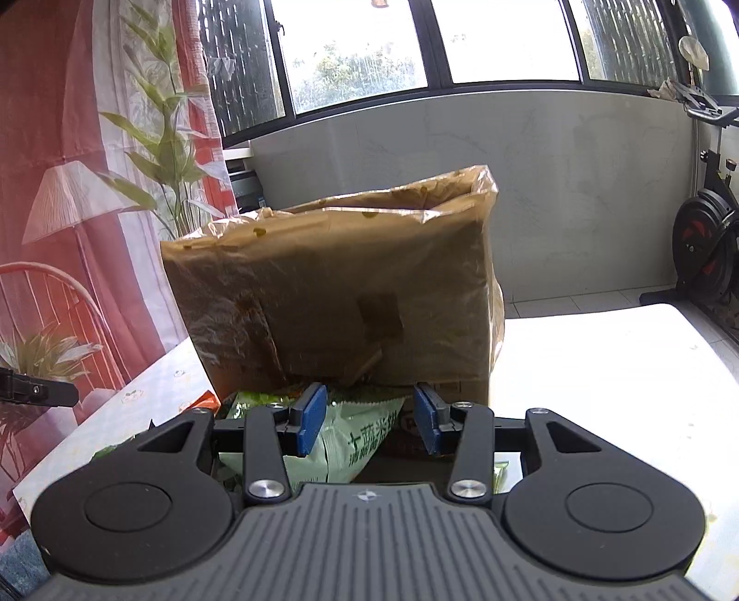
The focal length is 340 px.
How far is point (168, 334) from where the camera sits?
0.67m

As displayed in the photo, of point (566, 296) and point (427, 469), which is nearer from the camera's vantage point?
point (427, 469)

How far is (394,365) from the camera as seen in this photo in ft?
0.81

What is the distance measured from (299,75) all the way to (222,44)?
0.58 m

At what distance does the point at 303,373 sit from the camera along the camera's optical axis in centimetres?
28.3

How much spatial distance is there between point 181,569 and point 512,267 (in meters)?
1.64

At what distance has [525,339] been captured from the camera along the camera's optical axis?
439 millimetres

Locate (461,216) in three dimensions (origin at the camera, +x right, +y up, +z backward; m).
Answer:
(0.053, 0.051, -0.186)

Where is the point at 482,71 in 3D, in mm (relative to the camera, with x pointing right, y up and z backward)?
(535, 1086, -1265)

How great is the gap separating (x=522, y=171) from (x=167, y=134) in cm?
132.6

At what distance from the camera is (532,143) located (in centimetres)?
123.8

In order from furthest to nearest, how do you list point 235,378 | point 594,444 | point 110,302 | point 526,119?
point 526,119, point 110,302, point 235,378, point 594,444

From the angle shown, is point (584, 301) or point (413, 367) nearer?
point (413, 367)

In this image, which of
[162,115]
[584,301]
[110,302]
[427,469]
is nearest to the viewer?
[427,469]

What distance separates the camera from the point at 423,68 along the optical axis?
1311 mm

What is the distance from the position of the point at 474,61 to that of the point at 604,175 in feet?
2.61

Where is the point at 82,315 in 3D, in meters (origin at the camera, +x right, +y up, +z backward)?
(-0.511, -0.017, -0.463)

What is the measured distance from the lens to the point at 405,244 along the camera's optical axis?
20.0cm

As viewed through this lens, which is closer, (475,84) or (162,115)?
(162,115)

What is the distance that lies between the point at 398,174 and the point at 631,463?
1484 mm

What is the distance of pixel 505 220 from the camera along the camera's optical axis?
1.41m

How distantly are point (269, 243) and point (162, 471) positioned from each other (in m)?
0.20

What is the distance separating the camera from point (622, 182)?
3.959 ft
